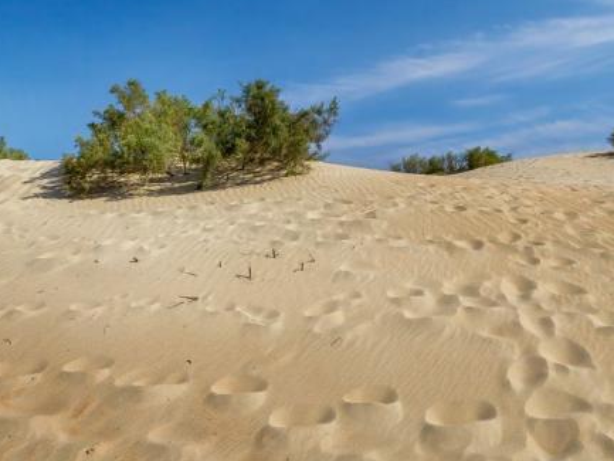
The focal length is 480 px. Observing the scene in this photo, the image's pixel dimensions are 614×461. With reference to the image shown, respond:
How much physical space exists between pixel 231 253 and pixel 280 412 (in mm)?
2403

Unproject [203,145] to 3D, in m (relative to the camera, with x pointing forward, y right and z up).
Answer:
(7.35, -1.62, 1.32)

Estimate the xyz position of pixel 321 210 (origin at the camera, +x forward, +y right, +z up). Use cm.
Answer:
(582, 15, 24)

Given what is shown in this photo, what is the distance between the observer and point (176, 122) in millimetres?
8317

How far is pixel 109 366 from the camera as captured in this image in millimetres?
2672

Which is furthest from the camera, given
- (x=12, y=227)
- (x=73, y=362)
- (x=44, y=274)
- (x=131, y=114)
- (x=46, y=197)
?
(x=131, y=114)

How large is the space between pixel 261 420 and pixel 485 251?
274 centimetres

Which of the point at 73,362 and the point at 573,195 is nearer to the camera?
the point at 73,362

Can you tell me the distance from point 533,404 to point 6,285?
13.0ft

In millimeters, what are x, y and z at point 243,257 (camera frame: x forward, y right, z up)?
(4379, -591, -246)

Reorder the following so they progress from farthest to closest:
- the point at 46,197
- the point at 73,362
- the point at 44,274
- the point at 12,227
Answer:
the point at 46,197 > the point at 12,227 > the point at 44,274 > the point at 73,362

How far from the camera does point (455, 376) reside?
254cm

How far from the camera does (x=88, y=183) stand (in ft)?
23.3

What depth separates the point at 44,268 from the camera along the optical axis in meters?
4.25

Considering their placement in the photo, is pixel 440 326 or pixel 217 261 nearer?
pixel 440 326

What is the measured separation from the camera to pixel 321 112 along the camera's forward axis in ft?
26.0

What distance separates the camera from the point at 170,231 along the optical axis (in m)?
5.22

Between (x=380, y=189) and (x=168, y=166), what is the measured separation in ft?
12.0

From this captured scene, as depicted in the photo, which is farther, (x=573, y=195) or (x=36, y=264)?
(x=573, y=195)

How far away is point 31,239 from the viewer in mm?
5143

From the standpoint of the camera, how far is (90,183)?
23.4ft

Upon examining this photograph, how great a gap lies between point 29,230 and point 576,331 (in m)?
5.50

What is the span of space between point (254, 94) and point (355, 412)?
6354 millimetres
